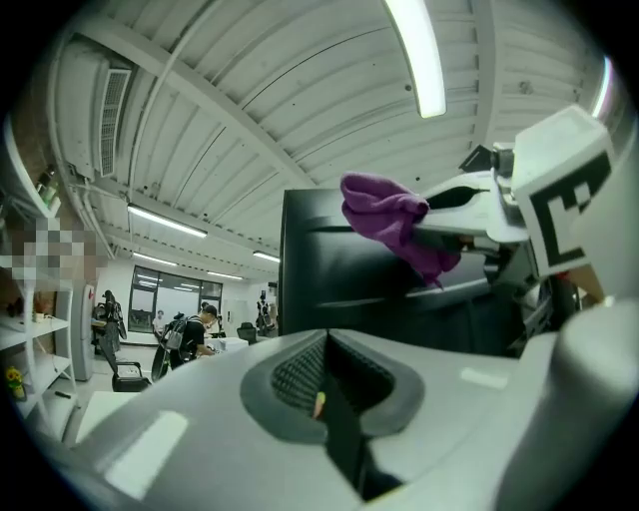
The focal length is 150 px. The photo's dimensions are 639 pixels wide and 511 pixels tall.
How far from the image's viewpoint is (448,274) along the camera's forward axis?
196 millimetres

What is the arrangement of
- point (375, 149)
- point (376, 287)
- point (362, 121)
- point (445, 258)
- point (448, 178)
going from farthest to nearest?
point (448, 178), point (375, 149), point (362, 121), point (376, 287), point (445, 258)

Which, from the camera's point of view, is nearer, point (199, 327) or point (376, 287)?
point (376, 287)

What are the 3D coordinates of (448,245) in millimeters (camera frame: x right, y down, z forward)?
(110, -9, 108)

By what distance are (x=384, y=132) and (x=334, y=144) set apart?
49.0cm

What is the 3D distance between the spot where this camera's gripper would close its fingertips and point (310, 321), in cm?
8.1

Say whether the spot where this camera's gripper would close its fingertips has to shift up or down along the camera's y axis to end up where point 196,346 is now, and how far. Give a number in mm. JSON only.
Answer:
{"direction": "down", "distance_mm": 1032}

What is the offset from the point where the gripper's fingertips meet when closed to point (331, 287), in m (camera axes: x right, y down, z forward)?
(0.005, -0.010, 0.084)

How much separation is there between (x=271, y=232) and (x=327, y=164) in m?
1.78

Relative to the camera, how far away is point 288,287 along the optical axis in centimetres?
20.6

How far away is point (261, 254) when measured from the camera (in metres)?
2.85

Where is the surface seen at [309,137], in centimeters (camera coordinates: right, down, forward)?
(-12.0, -109.5, 118.3)

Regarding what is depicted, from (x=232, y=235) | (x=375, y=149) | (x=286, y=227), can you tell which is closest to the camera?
(x=286, y=227)

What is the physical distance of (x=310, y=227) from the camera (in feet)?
0.77

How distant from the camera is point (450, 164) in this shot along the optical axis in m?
1.35

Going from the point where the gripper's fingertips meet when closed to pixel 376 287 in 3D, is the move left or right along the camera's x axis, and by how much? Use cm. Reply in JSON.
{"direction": "right", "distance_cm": 6.5}

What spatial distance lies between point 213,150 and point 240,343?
7.797 ft

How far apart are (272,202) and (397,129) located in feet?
5.74

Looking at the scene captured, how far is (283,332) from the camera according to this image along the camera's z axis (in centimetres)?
18.7

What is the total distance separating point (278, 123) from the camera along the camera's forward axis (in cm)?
101.7

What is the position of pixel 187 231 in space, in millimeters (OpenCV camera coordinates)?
(-1934, -347, 1725)

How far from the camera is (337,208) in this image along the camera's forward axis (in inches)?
10.18

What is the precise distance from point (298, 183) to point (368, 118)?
0.91m

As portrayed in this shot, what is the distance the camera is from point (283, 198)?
1.96m

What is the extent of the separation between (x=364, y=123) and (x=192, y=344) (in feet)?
9.55

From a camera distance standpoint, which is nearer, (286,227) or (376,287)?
(376,287)
